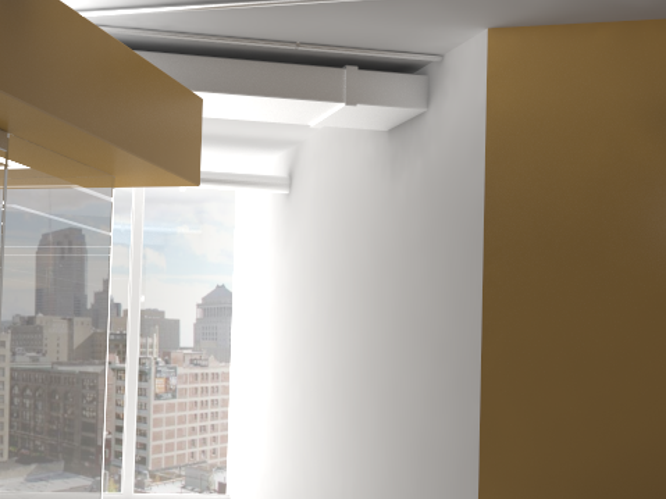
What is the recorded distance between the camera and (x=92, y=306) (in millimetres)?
8828

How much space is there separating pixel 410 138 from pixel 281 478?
16.8 feet

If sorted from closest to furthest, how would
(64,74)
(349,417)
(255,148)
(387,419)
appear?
(64,74) < (387,419) < (349,417) < (255,148)

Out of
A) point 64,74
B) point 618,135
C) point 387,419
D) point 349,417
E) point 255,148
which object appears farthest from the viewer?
point 255,148

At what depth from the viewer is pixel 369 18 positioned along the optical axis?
935 cm

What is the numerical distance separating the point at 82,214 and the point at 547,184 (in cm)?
343

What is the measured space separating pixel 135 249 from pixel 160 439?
103 inches

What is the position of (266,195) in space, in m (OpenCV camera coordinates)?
(-0.86, -0.69, 15.77)

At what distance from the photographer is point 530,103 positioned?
9.47 meters

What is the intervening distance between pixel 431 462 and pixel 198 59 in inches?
150

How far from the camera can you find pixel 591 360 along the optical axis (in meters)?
9.18

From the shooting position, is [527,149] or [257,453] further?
[257,453]

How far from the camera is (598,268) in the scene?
30.3ft

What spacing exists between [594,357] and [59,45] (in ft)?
14.8

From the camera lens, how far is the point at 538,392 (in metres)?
9.23

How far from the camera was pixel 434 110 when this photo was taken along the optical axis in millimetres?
10512

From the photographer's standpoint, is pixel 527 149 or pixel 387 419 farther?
pixel 387 419

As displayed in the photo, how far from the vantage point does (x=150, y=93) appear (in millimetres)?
8610

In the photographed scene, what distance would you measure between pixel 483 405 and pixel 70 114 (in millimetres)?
3890

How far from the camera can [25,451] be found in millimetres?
7764

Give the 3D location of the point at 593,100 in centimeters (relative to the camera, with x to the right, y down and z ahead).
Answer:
(189, -109, 937)

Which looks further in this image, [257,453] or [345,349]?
[257,453]

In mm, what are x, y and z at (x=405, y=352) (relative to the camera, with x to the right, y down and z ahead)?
(621, 896, 10828)
